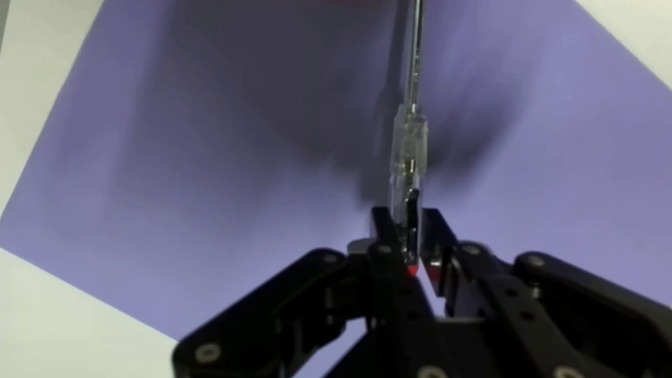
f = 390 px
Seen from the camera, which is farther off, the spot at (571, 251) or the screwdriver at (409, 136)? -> The spot at (571, 251).
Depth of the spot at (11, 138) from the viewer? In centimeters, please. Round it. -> About 19 centimeters.
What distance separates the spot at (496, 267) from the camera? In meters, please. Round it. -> About 0.12 meters.
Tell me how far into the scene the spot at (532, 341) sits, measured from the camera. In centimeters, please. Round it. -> About 8 centimeters.
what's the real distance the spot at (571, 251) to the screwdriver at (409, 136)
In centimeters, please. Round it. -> About 12 centimeters.
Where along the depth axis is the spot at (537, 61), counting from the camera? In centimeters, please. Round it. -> About 18 centimeters.
